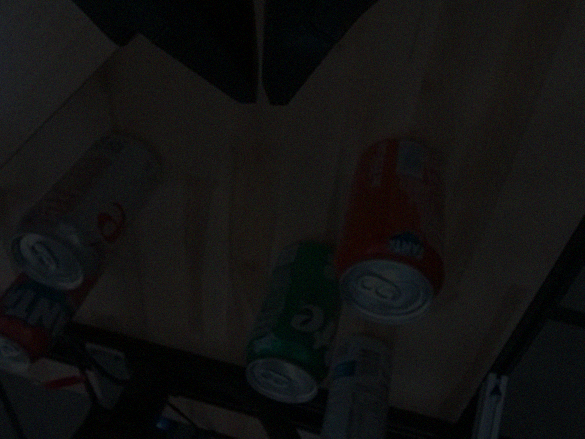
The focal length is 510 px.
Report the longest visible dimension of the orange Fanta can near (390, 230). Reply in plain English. The longest visible dimension of the orange Fanta can near (390, 230) is 126 mm.
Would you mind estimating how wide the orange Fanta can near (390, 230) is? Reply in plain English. The estimated width of the orange Fanta can near (390, 230) is 61 mm.
